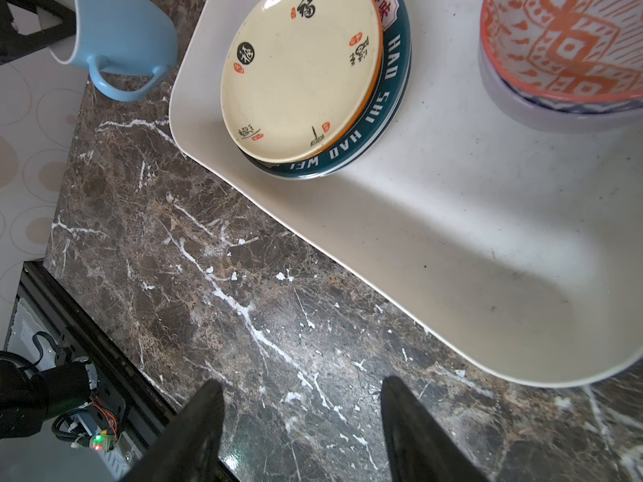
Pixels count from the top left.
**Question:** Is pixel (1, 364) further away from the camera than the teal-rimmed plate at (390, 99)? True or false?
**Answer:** True.

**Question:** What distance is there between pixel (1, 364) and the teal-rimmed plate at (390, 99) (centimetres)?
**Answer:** Around 52.8 cm.

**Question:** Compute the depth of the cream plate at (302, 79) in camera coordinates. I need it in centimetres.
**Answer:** Around 24.0 cm.

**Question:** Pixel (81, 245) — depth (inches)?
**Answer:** Around 17.3 in.

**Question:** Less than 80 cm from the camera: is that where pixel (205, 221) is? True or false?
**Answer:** True.

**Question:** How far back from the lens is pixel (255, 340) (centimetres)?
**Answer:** Around 29.7 cm.

